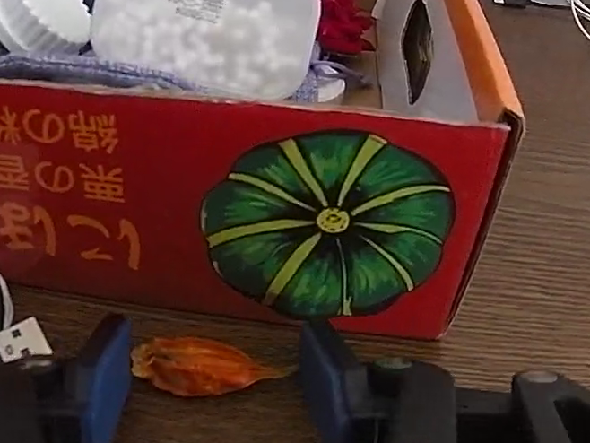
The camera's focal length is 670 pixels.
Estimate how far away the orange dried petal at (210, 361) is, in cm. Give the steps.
Real size: about 1.4 cm
Endpoints: (210, 338), (210, 397)
Size in the image = 397 - 338 = 59 px
Distance from the camera = focal length * real size / size in the image = 670 * 1.4 / 59 = 15.9 cm
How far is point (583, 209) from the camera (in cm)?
22.3
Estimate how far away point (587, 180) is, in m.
0.238
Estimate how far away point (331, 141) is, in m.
0.139
